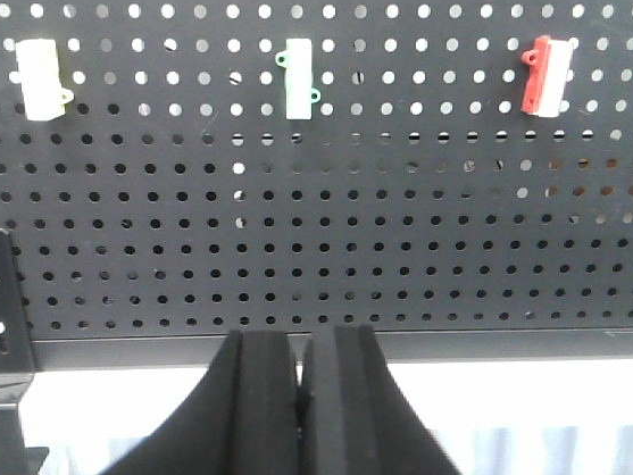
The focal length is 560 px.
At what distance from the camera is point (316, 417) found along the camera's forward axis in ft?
0.274

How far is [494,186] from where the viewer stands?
317 mm

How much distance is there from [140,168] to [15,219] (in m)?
0.076

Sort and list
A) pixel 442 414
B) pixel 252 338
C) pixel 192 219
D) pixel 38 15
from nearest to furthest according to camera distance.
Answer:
pixel 252 338 → pixel 38 15 → pixel 192 219 → pixel 442 414

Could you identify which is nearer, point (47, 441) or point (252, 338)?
point (252, 338)

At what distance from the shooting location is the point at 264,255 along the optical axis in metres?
0.323

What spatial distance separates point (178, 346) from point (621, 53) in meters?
0.295

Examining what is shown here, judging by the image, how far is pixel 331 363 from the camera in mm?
97

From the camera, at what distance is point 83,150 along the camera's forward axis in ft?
0.962

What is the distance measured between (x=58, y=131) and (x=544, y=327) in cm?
30.3

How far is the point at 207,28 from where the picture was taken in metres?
0.276

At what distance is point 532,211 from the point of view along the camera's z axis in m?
0.324

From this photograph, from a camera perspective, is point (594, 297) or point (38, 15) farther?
point (594, 297)

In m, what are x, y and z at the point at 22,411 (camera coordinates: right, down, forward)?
(-0.167, 0.099, 0.317)

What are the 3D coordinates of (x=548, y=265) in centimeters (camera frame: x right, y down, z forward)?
(13.6, 1.6, 33.7)

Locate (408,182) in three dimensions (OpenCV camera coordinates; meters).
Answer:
(0.051, -0.031, 0.312)

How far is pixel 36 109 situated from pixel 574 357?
1.119 ft

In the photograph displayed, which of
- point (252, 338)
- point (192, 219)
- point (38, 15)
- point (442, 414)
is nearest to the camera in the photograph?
point (252, 338)

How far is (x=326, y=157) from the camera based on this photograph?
11.97 inches

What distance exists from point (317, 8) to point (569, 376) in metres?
0.266

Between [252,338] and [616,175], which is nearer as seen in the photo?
[252,338]

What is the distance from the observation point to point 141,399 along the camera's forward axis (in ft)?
1.079

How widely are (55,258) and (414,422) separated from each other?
0.284m
